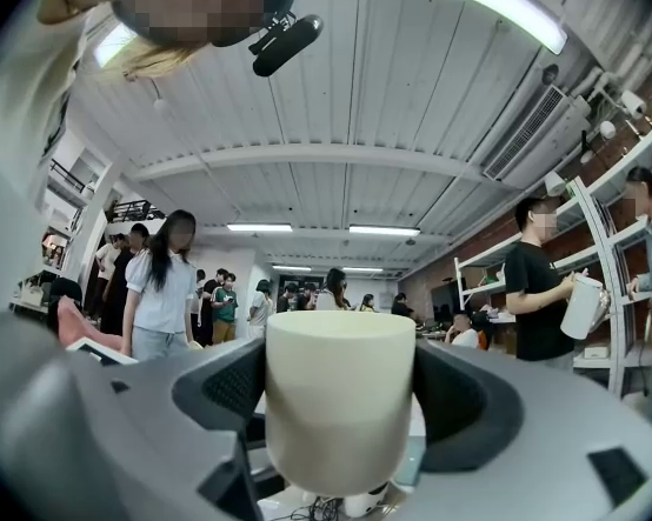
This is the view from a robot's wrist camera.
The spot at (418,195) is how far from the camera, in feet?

Somewhere near 8.7 feet.

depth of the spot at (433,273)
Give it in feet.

The camera is 15.1 feet from the spot at (433,273).

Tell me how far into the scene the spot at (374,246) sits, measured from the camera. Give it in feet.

The camera is 16.0 feet from the spot at (374,246).

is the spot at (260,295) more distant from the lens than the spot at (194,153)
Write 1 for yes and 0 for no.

1

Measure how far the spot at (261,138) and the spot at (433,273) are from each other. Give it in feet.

Roughly 16.8 feet.

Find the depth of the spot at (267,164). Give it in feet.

Roughly 7.4 feet.

